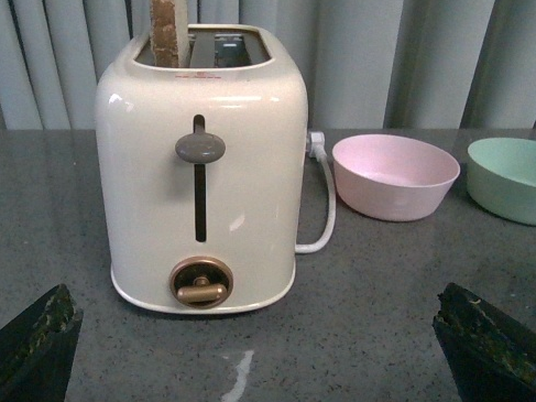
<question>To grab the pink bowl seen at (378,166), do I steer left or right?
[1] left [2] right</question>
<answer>2</answer>
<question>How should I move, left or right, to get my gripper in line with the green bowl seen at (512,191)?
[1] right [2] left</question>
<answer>1</answer>
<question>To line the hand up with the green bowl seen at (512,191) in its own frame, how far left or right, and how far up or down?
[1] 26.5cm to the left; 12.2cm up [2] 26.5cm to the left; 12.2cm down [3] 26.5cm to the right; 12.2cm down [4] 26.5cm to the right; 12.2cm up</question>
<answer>3</answer>
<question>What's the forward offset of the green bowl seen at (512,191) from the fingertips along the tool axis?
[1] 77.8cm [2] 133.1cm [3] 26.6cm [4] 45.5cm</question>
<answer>3</answer>
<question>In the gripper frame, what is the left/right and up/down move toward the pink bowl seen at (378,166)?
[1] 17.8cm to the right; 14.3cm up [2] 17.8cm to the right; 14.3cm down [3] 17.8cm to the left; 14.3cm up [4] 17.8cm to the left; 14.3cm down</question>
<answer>2</answer>
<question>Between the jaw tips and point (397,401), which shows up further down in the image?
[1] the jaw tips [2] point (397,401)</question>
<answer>2</answer>
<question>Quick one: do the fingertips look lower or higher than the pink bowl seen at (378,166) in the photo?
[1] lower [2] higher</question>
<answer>1</answer>
